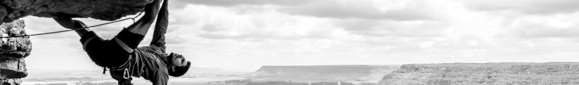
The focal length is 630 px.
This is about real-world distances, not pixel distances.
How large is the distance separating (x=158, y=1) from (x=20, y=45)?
6.17m

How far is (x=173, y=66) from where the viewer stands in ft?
28.8

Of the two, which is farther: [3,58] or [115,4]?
[3,58]

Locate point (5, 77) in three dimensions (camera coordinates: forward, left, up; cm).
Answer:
(1338, 606, -76)

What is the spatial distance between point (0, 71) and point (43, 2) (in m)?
7.10

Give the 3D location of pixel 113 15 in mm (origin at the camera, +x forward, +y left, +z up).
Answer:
(8266, 2320, 359)

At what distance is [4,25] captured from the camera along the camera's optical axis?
11570mm

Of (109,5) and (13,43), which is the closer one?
(109,5)

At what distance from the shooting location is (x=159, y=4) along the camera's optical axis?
7895 millimetres

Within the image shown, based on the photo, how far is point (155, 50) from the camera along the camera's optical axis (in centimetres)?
865

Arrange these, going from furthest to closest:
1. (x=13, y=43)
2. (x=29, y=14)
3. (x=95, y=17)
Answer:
(x=13, y=43) → (x=95, y=17) → (x=29, y=14)

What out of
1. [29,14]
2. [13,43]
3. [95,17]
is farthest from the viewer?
[13,43]

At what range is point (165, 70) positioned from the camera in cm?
852

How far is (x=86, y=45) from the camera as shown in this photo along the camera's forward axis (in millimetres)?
7652

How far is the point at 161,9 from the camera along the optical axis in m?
8.24

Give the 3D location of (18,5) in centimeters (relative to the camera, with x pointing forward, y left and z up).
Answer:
(632, 274, 38)

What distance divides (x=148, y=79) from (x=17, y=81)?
7429mm

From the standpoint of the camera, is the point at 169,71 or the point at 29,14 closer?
the point at 29,14

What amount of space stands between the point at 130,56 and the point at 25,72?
23.2 feet

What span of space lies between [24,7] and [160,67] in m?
2.30

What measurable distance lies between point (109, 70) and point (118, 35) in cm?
64

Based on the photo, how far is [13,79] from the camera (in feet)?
46.5

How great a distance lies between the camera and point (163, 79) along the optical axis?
27.5ft
